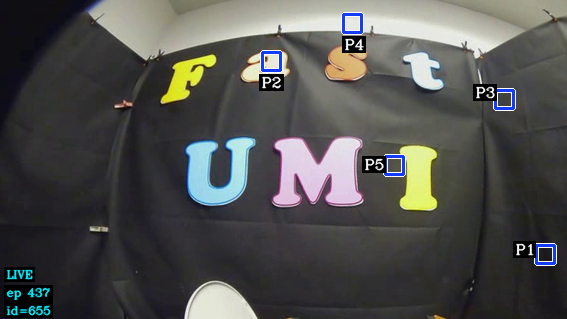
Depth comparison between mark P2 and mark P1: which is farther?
mark P2
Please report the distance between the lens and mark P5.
approximately 0.961m
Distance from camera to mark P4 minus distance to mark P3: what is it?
approximately 0.467m
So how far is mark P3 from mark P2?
approximately 1.123m
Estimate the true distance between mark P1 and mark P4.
approximately 1.582m
